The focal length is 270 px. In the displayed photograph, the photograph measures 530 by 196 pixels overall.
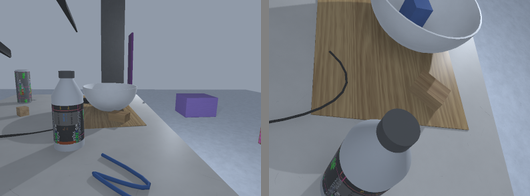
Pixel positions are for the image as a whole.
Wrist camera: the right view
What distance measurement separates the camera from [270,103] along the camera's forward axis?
12.96 inches

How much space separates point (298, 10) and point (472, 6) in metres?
0.298

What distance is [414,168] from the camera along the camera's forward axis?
14.25 inches

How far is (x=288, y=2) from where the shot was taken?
427mm

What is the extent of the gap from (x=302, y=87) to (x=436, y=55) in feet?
0.826

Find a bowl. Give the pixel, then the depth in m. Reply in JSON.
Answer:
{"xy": [444, 19], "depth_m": 0.531}

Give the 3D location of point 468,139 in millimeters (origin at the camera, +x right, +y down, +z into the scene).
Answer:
(110, 65, 429)

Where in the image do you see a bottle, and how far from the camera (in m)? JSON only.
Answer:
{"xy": [369, 161], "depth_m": 0.206}

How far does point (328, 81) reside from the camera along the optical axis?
14.88 inches

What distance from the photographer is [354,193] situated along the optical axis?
0.236 metres

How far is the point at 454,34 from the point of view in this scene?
0.506 metres

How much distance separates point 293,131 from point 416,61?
240 millimetres

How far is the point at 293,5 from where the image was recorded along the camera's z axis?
16.86 inches

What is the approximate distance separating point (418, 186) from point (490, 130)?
7.07 inches

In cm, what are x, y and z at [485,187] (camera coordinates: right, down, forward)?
(12.5, 13.0, 39.3)

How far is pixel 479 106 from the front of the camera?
1.577 ft
